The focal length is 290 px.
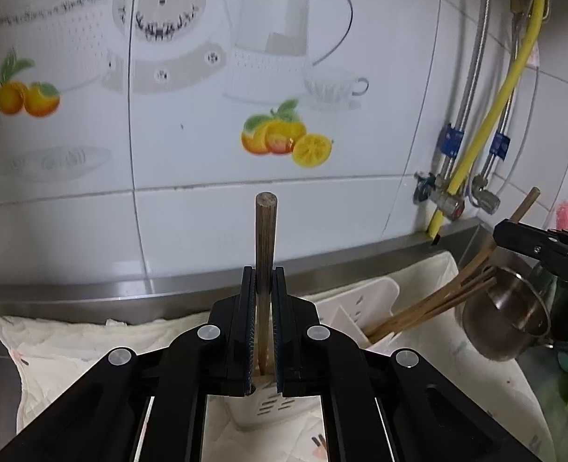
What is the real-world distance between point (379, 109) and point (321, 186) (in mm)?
111

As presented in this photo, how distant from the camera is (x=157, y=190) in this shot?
24.4 centimetres

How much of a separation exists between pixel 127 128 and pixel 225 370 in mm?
209

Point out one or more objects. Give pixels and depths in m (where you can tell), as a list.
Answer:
- white plastic utensil holder (360, 298): 0.309 m
- wooden chopstick (265, 238)
- steel counter (98, 289): 0.262 m
- steel pot (505, 322)
- tiled wall (215, 64): 0.199 m

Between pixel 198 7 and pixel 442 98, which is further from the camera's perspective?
pixel 442 98

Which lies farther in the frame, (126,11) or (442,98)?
(442,98)

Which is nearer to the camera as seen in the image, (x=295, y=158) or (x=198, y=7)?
(x=198, y=7)

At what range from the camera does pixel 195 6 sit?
6.42 inches

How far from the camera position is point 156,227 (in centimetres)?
26.4

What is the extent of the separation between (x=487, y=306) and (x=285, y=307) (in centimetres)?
44.2

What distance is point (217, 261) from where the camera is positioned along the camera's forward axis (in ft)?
1.054

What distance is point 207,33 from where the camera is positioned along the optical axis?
0.595 feet

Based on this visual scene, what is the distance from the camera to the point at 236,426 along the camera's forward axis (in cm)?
27.2

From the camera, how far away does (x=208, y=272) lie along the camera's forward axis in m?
0.323

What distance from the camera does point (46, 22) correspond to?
0.379 feet

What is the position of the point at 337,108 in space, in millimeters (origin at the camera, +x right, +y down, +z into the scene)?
(55, -122, 269)

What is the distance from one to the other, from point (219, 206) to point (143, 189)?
78mm

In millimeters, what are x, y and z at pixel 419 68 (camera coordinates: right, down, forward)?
(166, -188, 277)
